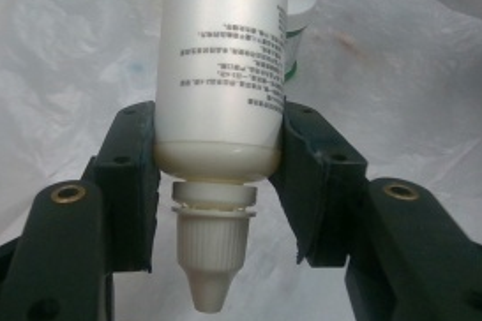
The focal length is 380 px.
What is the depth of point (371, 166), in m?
0.21
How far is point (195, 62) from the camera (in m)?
0.08
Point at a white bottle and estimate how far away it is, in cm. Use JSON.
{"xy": [218, 97], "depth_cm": 7.7}
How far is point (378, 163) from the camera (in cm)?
21.6
